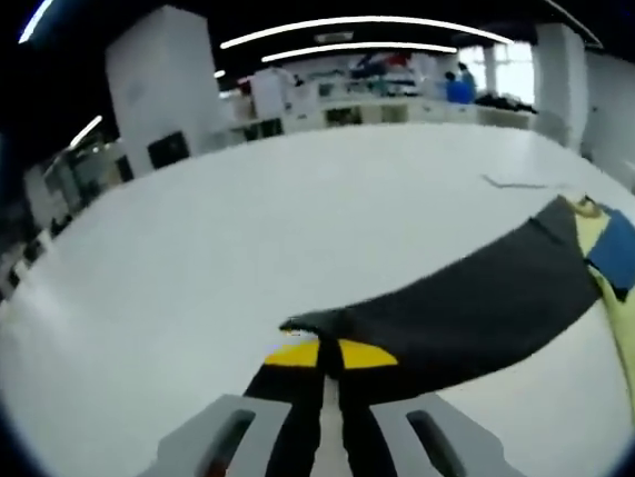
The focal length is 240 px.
Give me the range from the camera to point (287, 60). Use centimetres. -> ~468 cm
For this image, is the grey sleeve at (485, 308) less than 20 cm away from the camera? -> yep
Camera-to-point (147, 265) range (centimetres)? -> ~28 cm
How far back from point (497, 79) is point (356, 48) along the optical axis (centimetres)? -> ~130 cm
Quick one: depth of point (169, 142) (centimetres)? -> ~180 cm
How far off is point (251, 265) from whoever took this picture (centimetres)? -> ~24 cm
What distance is point (347, 57) from the camera at (centimetres)? -> ~462 cm
